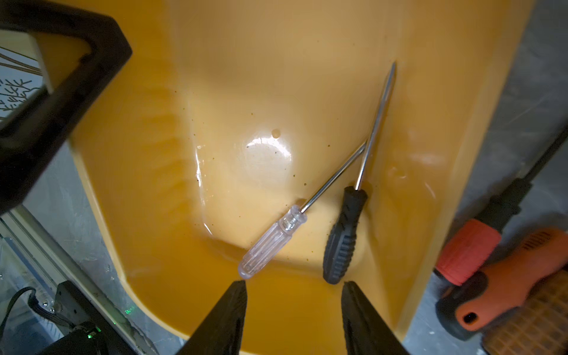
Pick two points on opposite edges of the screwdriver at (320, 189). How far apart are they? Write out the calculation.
Physical size ≈ 13.3 cm
Edges: (240, 275), (365, 142)
Size in pixels = √((365 - 240)² + (275 - 142)²) = 183 px
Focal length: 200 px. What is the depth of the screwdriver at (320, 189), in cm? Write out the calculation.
Distance from the camera = focal length × physical size / size in pixels = 200 × 13.3 / 183 = 14.5 cm
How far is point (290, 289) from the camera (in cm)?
15.6
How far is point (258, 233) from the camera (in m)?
0.165
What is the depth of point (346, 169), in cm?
13.8
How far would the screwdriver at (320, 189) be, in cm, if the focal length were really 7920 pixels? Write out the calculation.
Distance from the camera = focal length × physical size / size in pixels = 7920 × 13.3 / 183 = 575.6 cm
